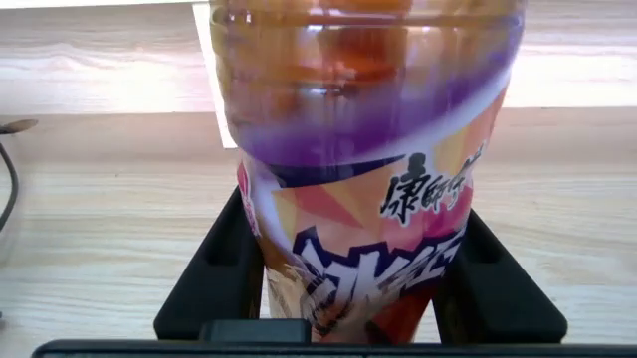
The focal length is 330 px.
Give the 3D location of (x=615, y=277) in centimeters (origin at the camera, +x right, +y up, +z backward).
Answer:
(20.0, -6.7, -22.2)

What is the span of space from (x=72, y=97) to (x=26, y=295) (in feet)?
1.16

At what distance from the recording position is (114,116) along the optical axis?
0.48 m

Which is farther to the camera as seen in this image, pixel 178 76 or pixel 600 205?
pixel 178 76

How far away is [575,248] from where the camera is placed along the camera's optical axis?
24.3cm

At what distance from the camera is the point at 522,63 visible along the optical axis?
14.97 inches

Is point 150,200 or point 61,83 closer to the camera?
point 150,200

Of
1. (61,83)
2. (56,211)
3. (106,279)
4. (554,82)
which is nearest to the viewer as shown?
(106,279)

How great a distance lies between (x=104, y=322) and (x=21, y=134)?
0.39 metres

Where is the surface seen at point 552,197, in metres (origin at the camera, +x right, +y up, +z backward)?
(0.204, -0.017, -0.286)

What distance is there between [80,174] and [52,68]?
210 millimetres

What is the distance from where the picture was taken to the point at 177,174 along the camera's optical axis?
35.2 centimetres

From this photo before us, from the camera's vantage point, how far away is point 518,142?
0.35m

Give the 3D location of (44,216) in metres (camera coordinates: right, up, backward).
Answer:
(-0.260, -0.036, -0.310)

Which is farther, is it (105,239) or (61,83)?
(61,83)

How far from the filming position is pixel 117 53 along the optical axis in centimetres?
44.0

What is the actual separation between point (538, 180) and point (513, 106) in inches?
5.93

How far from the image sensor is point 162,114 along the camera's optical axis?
0.48 m

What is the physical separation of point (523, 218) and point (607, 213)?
0.07 m

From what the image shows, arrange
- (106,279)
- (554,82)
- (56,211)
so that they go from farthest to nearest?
1. (554,82)
2. (56,211)
3. (106,279)

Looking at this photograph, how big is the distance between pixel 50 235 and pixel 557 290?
40.2 cm

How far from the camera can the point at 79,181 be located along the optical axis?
354 mm

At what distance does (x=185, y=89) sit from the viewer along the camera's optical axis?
0.46 metres
